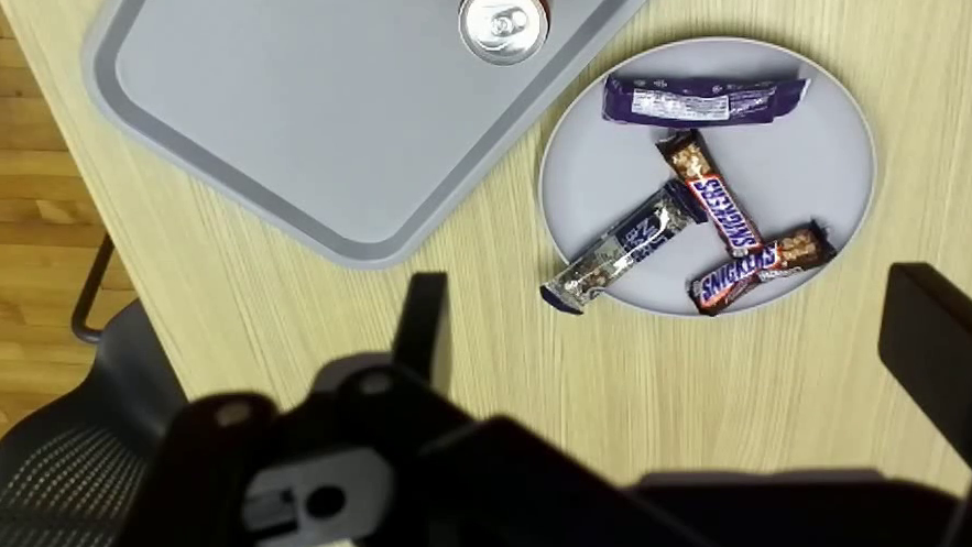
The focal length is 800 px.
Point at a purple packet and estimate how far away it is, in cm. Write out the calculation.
Location: (681, 104)
Opposite edges: (603, 101), (797, 104)
Size in the image = sqrt((797 - 603)^2 + (104 - 101)^2) = 194 px
True size: about 14.2 cm
Depth = focal length * true size / size in the image = 800 * 14.2 / 194 = 58.6 cm
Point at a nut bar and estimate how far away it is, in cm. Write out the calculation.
Location: (667, 214)
Opposite edges: (550, 303), (691, 198)
Size in the image = sqrt((691 - 550)^2 + (303 - 198)^2) = 176 px
True size: about 15.3 cm
Depth = focal length * true size / size in the image = 800 * 15.3 / 176 = 69.5 cm
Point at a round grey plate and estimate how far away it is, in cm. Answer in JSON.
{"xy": [795, 161], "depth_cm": 64.0}
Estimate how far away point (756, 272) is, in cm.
67.4
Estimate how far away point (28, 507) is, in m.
1.139
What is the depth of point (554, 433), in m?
0.845
